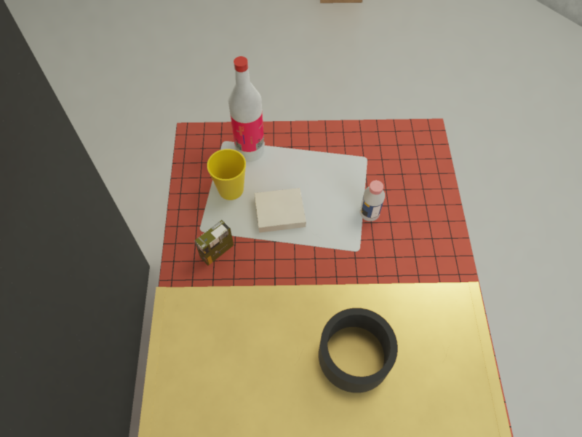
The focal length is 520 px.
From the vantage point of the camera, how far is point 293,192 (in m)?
1.25

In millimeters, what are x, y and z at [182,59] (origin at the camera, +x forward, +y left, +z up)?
(2810, 589, 861)

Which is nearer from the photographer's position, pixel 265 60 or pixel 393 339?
pixel 393 339

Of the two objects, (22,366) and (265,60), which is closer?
(22,366)

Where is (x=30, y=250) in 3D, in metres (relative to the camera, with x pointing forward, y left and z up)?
(1.165, 0.584, -0.073)

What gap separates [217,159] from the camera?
1.23 m

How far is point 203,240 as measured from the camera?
111.8 centimetres

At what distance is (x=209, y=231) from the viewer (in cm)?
112.9

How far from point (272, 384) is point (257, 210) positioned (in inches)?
24.34

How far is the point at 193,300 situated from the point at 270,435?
0.20 meters

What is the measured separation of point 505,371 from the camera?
1.98m

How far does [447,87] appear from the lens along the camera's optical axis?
271.4 centimetres

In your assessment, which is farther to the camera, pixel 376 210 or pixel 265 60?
pixel 265 60

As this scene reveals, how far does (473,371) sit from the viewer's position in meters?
0.66

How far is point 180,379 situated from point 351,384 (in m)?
0.21

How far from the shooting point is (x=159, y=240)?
225.5 centimetres

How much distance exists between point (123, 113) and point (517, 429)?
2.23 meters
